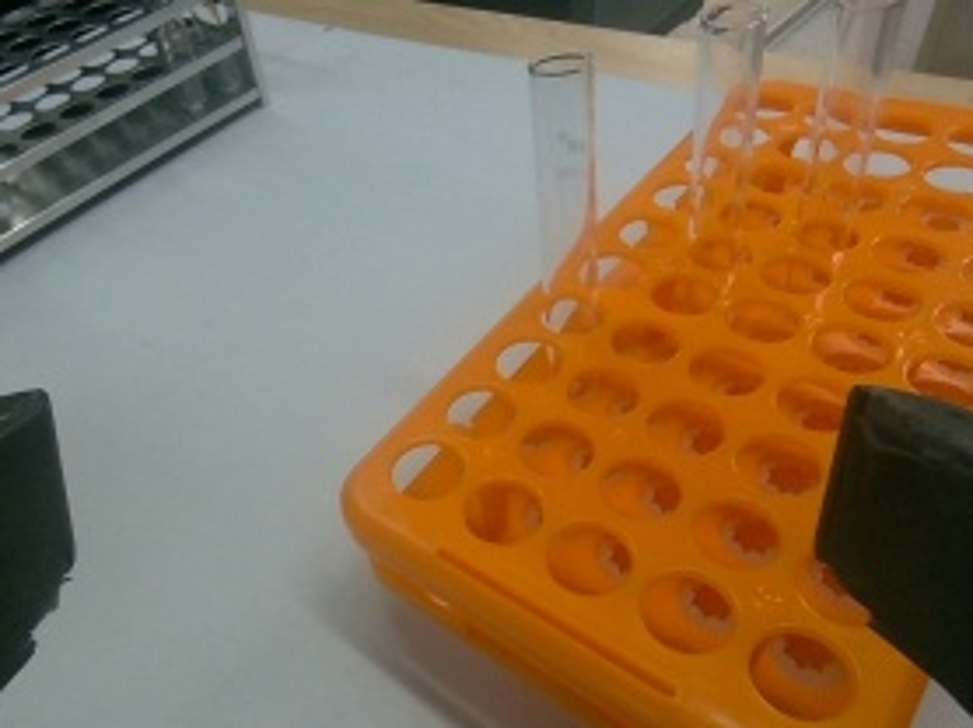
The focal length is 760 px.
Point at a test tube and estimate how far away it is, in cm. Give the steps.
Pixel: (726, 99)
Edge pixels: (695, 121), (754, 127)
Size in pixels = √((754 − 695)² + (127 − 121)²) = 59 px
Real size ≈ 1.5 cm
Depth = focal length × real size / size in pixels = 760 × 1.5 / 59 = 19.3 cm
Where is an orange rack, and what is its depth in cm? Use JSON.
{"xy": [582, 502], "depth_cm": 17.3}
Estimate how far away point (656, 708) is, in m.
0.143
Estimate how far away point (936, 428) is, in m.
0.071
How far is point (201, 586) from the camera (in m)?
0.234
